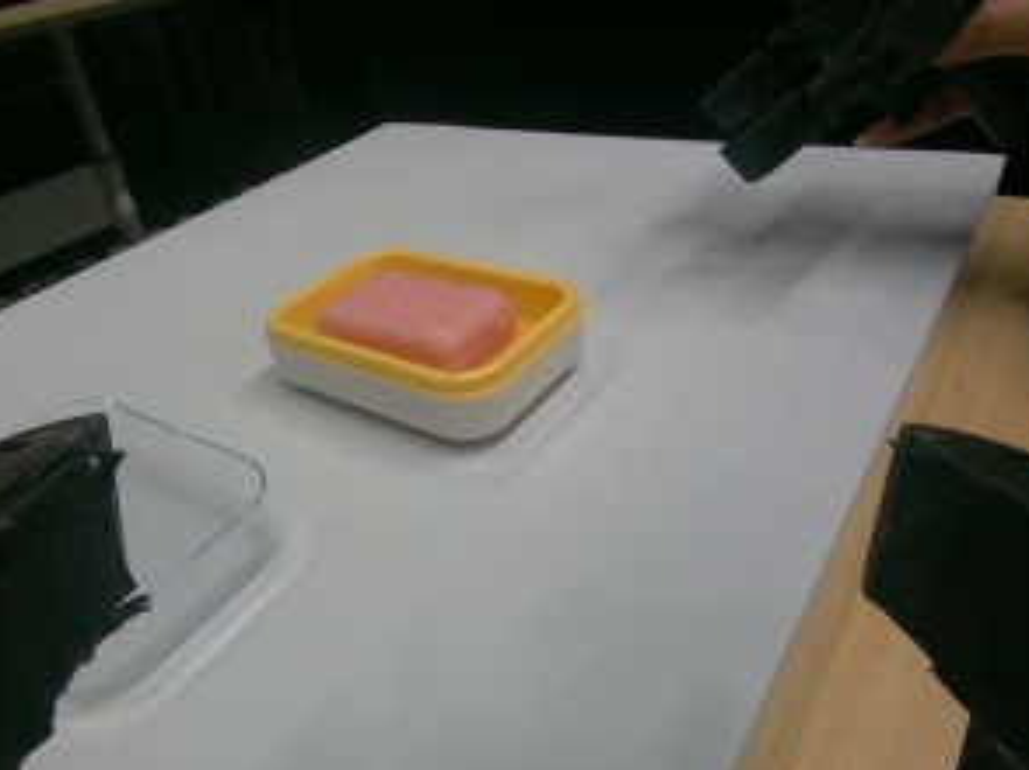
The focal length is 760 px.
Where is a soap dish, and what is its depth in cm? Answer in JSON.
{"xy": [456, 404], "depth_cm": 29.4}
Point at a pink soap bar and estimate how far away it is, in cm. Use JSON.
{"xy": [435, 323], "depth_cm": 31.4}
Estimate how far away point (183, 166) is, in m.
2.095
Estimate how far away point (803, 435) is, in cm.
28.9
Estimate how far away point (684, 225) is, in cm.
45.9
